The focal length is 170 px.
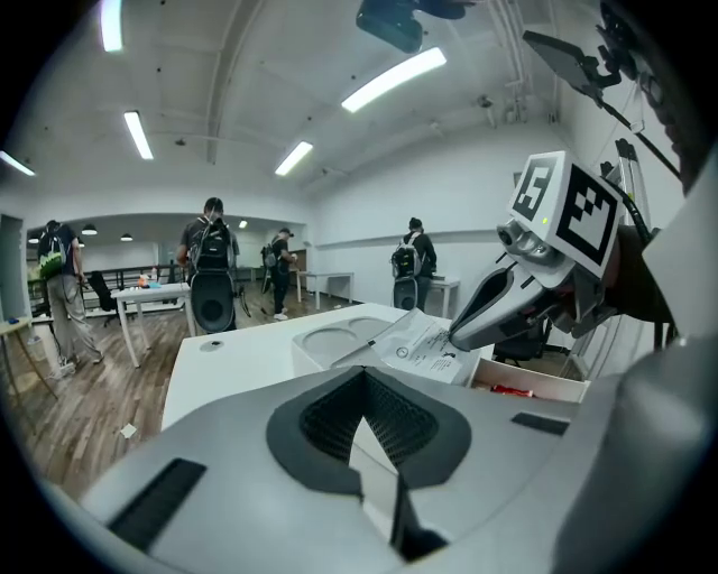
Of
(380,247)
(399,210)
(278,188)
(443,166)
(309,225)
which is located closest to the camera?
(443,166)

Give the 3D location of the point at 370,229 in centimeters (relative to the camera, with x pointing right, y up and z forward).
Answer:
(17.0, 106.1, 320.4)

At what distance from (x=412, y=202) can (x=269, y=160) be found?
10.529 feet

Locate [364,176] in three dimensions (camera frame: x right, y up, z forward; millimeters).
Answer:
(40, 2203, 3138)

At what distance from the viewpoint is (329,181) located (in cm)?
376.2

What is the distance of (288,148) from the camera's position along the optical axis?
8.826 ft

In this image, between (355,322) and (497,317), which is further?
(355,322)

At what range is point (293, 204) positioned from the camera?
4063 mm

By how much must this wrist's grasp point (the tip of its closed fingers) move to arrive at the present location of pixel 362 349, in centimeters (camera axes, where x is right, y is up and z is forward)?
(-0.7, -4.2, 12.6)

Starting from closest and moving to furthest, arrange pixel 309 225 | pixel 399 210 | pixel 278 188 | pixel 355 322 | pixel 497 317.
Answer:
1. pixel 497 317
2. pixel 355 322
3. pixel 399 210
4. pixel 278 188
5. pixel 309 225

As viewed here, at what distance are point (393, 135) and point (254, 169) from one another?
126.32 inches

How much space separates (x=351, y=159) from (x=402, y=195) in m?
1.390

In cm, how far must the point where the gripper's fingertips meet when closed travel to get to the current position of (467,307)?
12.6

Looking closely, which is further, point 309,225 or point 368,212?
point 309,225

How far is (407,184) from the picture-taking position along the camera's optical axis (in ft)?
8.367

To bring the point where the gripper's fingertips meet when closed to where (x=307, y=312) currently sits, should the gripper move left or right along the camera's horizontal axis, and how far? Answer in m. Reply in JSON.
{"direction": "left", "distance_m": 1.040}

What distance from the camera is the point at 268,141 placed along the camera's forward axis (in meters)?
2.418

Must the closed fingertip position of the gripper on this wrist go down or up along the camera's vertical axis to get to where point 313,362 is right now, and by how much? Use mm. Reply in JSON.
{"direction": "down", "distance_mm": 48}

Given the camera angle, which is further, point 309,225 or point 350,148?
point 309,225

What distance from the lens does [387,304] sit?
3.203 m

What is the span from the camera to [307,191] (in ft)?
13.916

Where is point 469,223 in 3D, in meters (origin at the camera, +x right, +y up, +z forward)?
(1.470, 0.822, 2.022)

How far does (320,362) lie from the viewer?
0.650 feet

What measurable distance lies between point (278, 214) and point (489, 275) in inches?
183.65

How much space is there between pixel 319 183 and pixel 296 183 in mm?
701

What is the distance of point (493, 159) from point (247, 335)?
3.012 meters

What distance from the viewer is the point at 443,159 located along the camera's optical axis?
6.806 ft
